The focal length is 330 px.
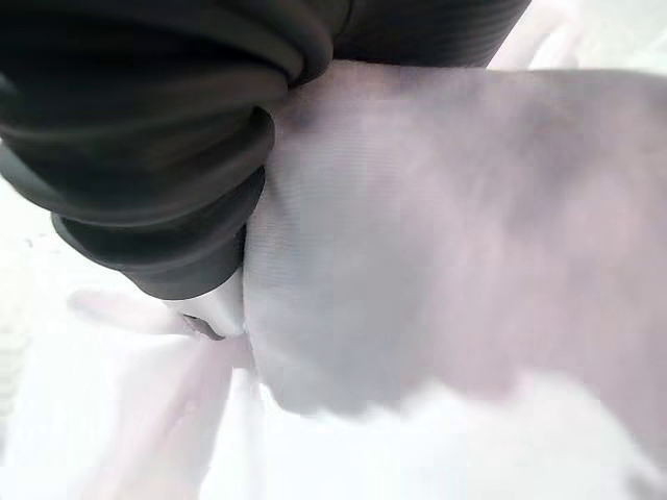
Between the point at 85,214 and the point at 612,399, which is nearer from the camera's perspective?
the point at 85,214

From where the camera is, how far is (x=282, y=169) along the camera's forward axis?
68 millimetres

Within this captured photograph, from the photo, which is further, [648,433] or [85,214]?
[648,433]

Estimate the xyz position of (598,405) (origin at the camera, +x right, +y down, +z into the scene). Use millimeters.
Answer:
(72, 36, 84)

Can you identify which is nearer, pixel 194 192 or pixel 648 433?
pixel 194 192

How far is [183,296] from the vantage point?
0.249ft

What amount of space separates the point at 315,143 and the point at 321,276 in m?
0.03

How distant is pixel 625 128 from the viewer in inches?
3.43

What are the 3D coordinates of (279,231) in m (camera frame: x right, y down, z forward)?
(-0.008, -0.008, 0.070)

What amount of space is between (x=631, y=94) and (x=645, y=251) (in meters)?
0.04

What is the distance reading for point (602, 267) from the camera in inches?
3.35

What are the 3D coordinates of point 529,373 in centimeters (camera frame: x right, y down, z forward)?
(5.5, 2.8, 8.5)

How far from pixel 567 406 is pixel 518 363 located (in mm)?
17

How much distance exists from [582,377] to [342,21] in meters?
0.10

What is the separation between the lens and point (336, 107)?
6.5 centimetres

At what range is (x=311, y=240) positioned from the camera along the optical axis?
0.230 ft

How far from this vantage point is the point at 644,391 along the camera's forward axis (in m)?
0.08

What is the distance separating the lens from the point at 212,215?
0.209 feet

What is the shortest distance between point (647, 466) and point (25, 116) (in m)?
0.15

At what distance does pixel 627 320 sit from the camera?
8.3 centimetres
